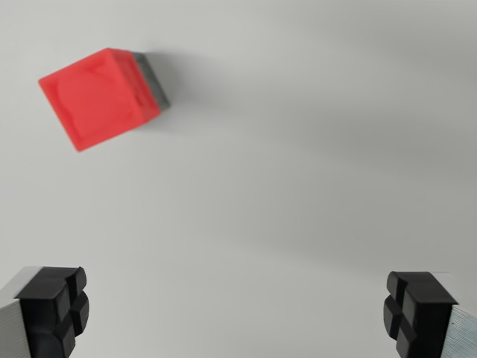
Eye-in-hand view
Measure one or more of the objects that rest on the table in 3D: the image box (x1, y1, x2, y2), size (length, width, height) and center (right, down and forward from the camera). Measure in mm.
red cube: [39, 48, 169, 151], [55, 53, 105], [-97, -67, 310] mm

